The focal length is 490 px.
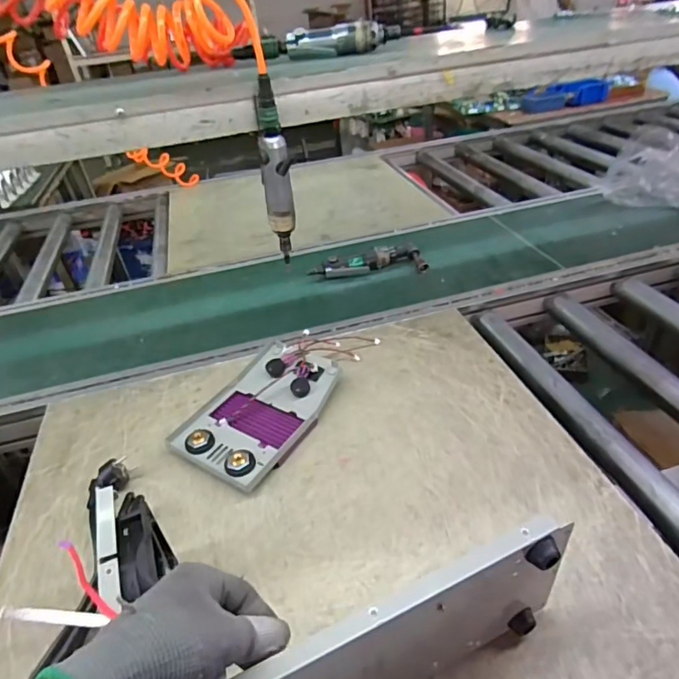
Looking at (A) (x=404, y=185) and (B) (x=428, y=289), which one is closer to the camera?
(B) (x=428, y=289)

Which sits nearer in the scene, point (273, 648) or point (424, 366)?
point (273, 648)

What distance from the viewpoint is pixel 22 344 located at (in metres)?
1.031

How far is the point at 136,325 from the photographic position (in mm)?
1014

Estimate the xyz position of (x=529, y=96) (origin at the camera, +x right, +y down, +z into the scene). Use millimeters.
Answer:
(754, -965, 1950)

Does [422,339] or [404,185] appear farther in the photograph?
[404,185]

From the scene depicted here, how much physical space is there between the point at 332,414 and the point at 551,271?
0.562m

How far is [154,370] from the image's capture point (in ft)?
2.737

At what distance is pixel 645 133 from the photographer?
110.7cm

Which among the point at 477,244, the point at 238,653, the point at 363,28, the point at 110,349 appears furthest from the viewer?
the point at 477,244

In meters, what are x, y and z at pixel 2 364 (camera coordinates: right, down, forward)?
(-0.710, 0.054, 1.037)

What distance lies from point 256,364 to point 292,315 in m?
0.176

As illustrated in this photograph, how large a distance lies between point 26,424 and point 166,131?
51.8cm

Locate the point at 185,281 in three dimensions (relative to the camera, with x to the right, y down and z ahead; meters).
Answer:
(-0.334, -0.126, 1.070)

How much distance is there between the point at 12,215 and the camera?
1.581m

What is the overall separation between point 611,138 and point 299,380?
5.803 feet

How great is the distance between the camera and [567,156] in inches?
69.54

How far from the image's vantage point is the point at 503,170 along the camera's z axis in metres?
1.577

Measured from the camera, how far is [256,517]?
0.580m

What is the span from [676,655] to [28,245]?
186.3 centimetres

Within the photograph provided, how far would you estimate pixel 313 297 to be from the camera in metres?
0.952

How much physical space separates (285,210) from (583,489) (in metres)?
0.539

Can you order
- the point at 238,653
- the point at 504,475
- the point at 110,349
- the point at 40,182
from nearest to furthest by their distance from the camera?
the point at 238,653 < the point at 504,475 < the point at 110,349 < the point at 40,182
